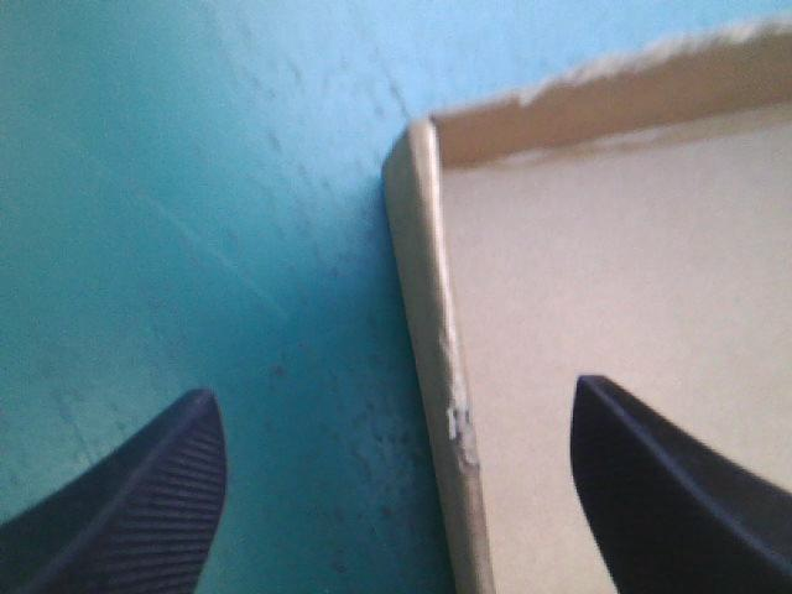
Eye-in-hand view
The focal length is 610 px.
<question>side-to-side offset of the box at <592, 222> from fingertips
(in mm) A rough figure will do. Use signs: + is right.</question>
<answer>+71</answer>
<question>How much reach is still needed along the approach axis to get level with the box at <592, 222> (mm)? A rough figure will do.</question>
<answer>110</answer>
